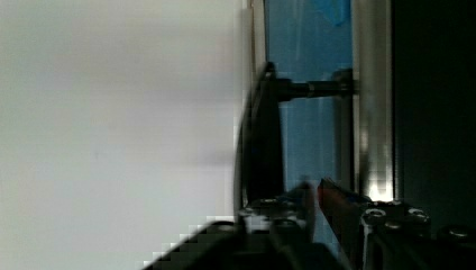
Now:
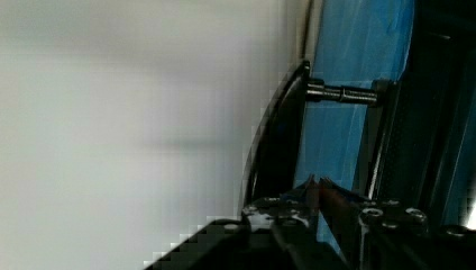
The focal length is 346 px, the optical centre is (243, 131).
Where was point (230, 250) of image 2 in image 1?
on the gripper
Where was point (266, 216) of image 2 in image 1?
on the gripper
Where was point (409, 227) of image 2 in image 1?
on the gripper
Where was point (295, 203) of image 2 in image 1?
on the gripper
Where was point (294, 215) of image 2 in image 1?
on the gripper
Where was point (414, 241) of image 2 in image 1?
on the gripper
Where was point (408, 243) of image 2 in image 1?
on the gripper
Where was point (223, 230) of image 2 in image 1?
on the gripper
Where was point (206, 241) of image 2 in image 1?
on the gripper
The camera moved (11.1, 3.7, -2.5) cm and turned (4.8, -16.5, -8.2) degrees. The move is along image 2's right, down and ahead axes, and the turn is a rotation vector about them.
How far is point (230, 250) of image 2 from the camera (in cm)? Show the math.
Same point in image 1: it moves with the camera, so can't triangulate
Depth by eye ≈ 10.2 cm
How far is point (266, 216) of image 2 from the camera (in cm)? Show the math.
Same point in image 1: it moves with the camera, so can't triangulate
Depth by eye ≈ 12.0 cm
